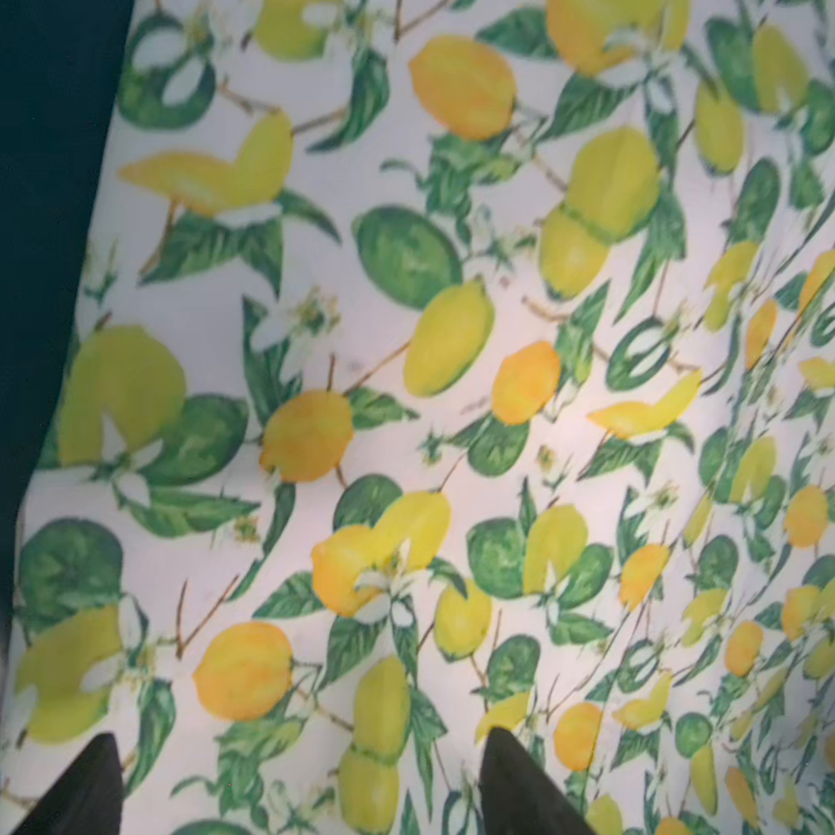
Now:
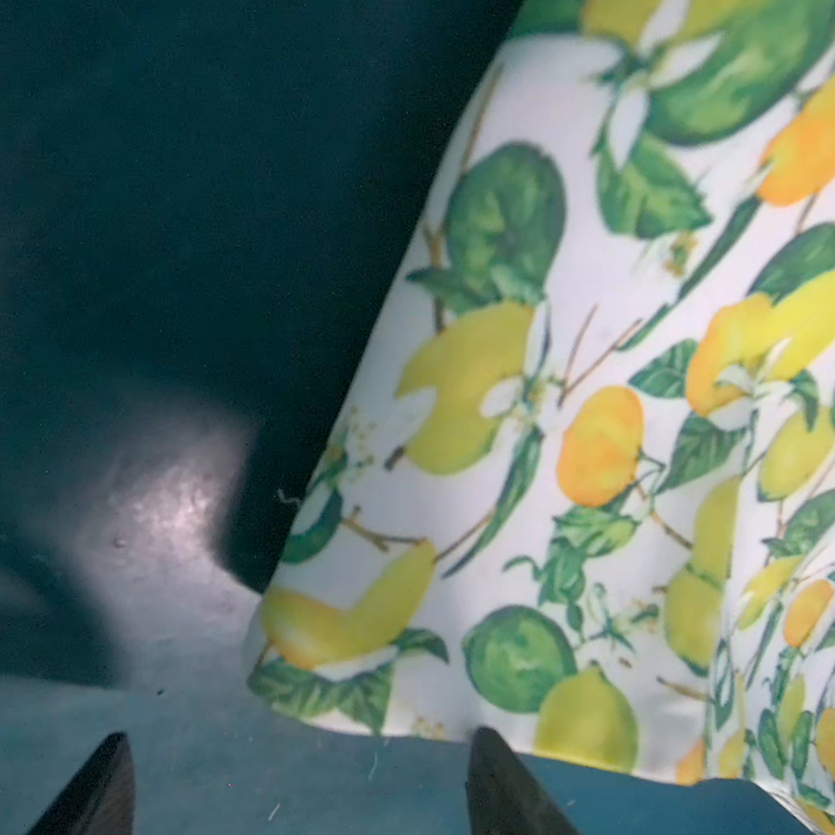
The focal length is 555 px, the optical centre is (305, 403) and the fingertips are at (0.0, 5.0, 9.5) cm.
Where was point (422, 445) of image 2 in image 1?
[37, 725]
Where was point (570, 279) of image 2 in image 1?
[147, 575]
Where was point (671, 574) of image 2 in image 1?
[340, 757]
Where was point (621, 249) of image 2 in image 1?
[188, 542]
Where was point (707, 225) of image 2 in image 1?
[257, 507]
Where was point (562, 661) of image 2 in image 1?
out of view
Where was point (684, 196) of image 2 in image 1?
[218, 502]
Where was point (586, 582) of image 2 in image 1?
[264, 783]
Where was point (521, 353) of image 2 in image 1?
[114, 636]
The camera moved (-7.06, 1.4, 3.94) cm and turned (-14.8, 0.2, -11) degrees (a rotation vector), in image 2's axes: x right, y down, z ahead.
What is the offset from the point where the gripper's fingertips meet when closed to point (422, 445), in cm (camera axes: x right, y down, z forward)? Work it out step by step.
Match in image 1: (37, 725)
Lens distortion: small
With the camera's turn undone = (37, 725) rotated by (14.8, -0.2, 11) degrees = (21, 507)
Disparity in x = 21 − 422 = -401 px
Pixels from centre = 21 − 305 = -284 px
Depth = (focal length × move right − pixels from centre × move ahead) ÷ disparity = (555 × (-7.06) − (-284) × 3.94) ÷ (-401) = (-3918.3 − (-1118.96)) ÷ (-401) = -2799.34 ÷ (-401) = 7.0 cm
Right of the camera = (x − centre x) × depth ÷ focal length = (422 − 305) × 7.0 ÷ 555 = 1.5 cm
Down from the camera = (y − centre y) × depth ÷ focal length = (445 − 403) × 7.0 ÷ 555 = 0.5 cm
From the fingertips = (right, down, depth) − fingertips = (1.5, 0.5, 7.0) − (0.0, 5.0, 9.5) = (1.5, -4.5, -2.5) cm
Between the fingers? no
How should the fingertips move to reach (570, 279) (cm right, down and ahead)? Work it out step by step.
Match in image 1: (147, 575)
Lens distortion: small
With the camera's turn undone = (147, 575) rotated by (14.8, -0.2, 11) degrees = (135, 396)
Disparity in x = 135 − 570 = -435 px
Pixels from centre = 135 − 305 = -170 px
Depth = (focal length × move right − pixels from centre × move ahead) ÷ disparity = (555 × (-7.06) − (-170) × 3.94) ÷ (-435) = (-3918.3 − (-669.8)) ÷ (-435) = -3248.5 ÷ (-435) = 7.5 cm
Right of the camera = (x − centre x) × depth ÷ focal length = (570 − 305) × 7.5 ÷ 555 = 3.6 cm
Down from the camera = (y − centre y) × depth ÷ focal length = (279 − 403) × 7.5 ÷ 555 = -1.7 cm
From the fingertips = (right, down, depth) − fingertips = (3.6, -1.7, 7.5) − (0.0, 5.0, 9.5) = (3.6, -6.7, -2.0) cm
Between the fingers? no
